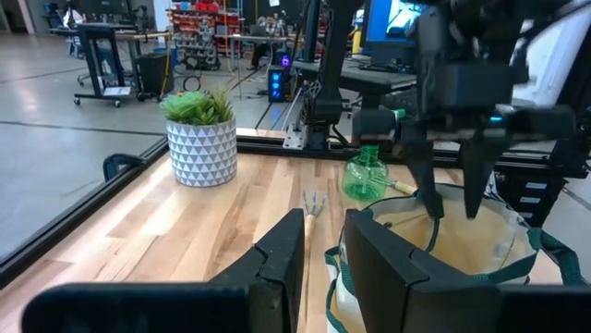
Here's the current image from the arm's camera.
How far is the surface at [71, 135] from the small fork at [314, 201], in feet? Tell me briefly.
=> Approximately 10.9 ft.
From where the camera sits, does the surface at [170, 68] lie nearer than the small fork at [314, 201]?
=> nope
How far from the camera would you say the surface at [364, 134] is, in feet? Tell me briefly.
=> Estimated at 0.9 ft.
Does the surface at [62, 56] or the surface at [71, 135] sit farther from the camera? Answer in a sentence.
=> The more distant is the surface at [62, 56].
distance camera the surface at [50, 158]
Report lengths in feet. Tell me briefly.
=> About 8.2 ft from the camera.
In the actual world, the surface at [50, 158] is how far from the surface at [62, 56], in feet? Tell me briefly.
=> Approximately 13.4 ft.
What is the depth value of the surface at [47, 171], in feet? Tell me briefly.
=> Looks like 7.6 ft.
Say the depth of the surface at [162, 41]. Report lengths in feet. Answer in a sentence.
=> I'd say 15.9 ft.
